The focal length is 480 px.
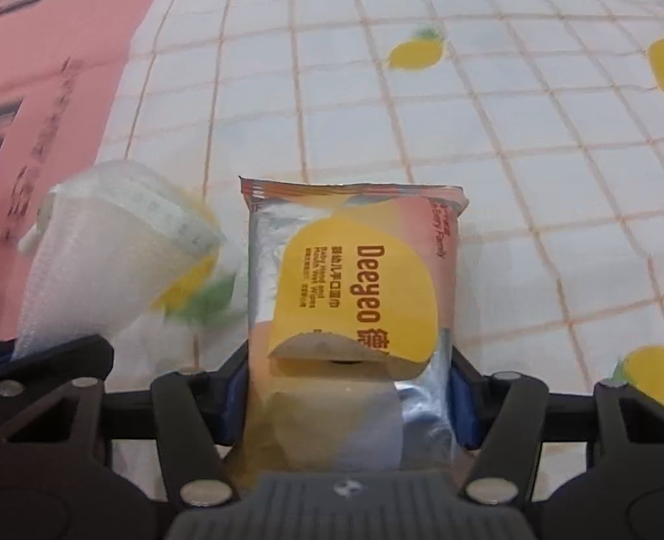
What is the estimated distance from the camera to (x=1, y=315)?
0.200 metres

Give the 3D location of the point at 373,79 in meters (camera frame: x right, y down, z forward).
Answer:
(0.023, -0.110, 0.266)

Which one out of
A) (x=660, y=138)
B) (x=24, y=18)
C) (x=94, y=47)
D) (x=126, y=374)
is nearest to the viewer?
(x=126, y=374)

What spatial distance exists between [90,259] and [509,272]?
0.161m

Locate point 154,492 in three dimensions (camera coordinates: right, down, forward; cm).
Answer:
(-5.4, 6.8, 13.1)

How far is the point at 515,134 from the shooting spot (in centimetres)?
23.7

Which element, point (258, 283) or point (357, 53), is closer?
point (258, 283)

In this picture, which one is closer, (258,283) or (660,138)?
(258,283)

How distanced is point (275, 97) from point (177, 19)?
0.142 m

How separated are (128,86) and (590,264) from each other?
288 mm

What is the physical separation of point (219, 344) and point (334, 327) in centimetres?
8.7

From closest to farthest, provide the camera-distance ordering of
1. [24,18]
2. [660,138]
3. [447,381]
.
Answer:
[447,381] < [660,138] < [24,18]

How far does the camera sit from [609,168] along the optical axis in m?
0.221

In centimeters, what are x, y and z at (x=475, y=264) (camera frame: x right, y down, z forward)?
(6.0, -0.2, 19.8)

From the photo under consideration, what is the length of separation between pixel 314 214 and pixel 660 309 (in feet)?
0.520

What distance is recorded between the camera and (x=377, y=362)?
0.115m

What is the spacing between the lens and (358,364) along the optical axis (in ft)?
0.371

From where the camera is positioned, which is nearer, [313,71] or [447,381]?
[447,381]

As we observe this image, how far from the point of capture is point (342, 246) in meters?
0.129

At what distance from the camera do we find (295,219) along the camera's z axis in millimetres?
133

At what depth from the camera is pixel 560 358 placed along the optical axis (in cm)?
17.3

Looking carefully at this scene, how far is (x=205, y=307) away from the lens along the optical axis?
197 mm
